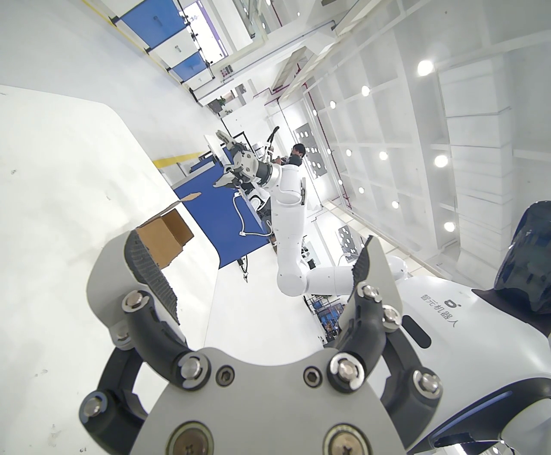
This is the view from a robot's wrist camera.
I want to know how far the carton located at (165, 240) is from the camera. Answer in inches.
About 13.6 in
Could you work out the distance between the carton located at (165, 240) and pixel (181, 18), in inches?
About 198.4 in
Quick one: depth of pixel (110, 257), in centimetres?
About 8.0 cm
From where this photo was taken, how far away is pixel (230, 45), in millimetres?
About 5033 mm
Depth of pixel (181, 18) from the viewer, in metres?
About 3.353 m
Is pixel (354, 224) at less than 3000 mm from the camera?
No
